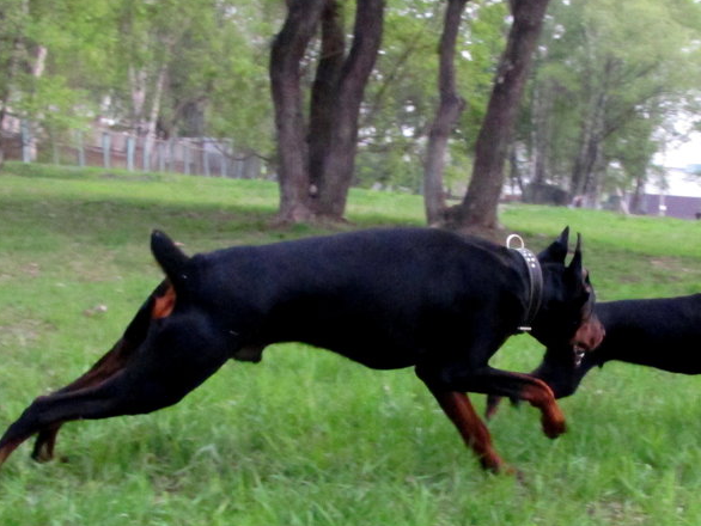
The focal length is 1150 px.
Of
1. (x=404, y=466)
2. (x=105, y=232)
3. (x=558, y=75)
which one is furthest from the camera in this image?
(x=558, y=75)

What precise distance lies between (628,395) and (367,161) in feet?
141

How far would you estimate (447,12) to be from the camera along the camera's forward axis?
18029 mm

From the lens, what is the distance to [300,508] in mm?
4227

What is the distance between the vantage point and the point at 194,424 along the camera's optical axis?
542 centimetres

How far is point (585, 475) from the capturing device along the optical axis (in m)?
4.70

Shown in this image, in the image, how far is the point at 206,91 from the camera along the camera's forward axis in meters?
45.9

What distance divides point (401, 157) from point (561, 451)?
3135cm

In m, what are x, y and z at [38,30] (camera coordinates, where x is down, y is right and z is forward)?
(-5.23, -6.98, 26.14)

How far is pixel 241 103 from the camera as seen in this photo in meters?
29.6

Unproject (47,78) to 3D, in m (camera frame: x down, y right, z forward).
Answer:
(-4.56, -7.46, 28.71)

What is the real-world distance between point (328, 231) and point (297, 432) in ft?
37.8

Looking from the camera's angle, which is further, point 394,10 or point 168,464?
point 394,10

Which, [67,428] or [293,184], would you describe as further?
[293,184]

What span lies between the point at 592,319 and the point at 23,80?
983 inches

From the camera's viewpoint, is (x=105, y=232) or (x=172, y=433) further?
(x=105, y=232)

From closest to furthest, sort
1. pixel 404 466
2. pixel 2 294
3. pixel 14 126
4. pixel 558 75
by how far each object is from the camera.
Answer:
pixel 404 466
pixel 2 294
pixel 14 126
pixel 558 75

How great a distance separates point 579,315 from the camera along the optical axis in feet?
17.6

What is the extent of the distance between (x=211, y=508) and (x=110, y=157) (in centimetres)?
4634

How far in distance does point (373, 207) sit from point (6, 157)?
59.1 ft

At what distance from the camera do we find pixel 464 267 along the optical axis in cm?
485

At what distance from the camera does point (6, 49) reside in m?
28.2

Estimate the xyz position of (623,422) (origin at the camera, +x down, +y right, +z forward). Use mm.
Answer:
(803, 1375, 5706)
